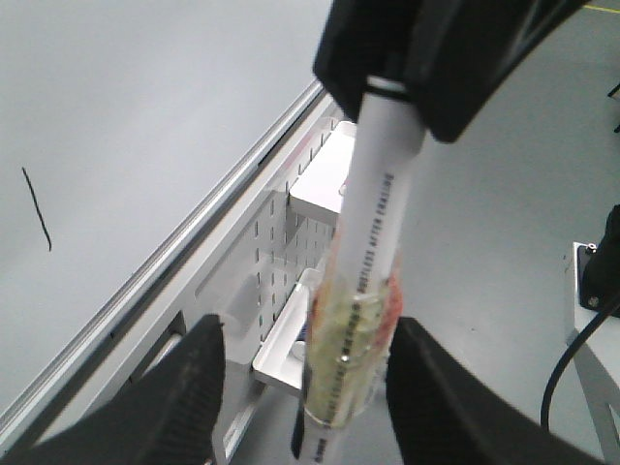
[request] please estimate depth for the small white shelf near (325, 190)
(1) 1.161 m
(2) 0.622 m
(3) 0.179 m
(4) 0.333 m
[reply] (2) 0.622 m
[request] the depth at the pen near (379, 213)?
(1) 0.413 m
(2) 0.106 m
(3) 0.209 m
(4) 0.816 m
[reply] (2) 0.106 m
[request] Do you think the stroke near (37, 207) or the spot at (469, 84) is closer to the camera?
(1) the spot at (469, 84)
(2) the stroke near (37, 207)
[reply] (1) the spot at (469, 84)
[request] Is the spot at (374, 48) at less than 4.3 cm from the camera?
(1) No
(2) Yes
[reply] (1) No
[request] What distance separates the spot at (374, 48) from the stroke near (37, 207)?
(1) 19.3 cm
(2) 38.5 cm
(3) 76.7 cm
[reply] (1) 19.3 cm
